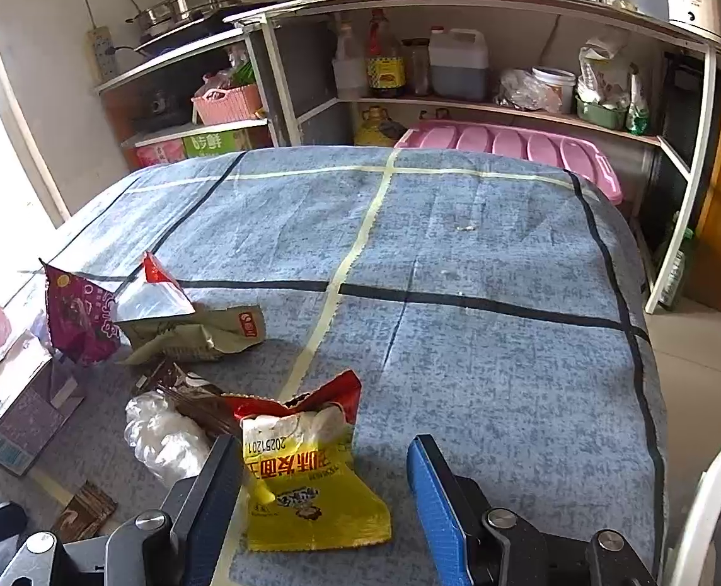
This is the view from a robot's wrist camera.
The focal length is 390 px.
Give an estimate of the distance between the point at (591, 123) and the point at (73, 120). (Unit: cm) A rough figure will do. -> 160cm.
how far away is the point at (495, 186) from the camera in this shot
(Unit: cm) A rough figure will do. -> 28cm.
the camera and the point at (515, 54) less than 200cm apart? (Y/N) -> Y.
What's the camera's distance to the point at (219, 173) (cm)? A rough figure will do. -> 38cm.
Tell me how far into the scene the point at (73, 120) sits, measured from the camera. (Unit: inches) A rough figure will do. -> 38in.
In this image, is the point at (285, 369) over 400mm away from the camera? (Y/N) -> N.
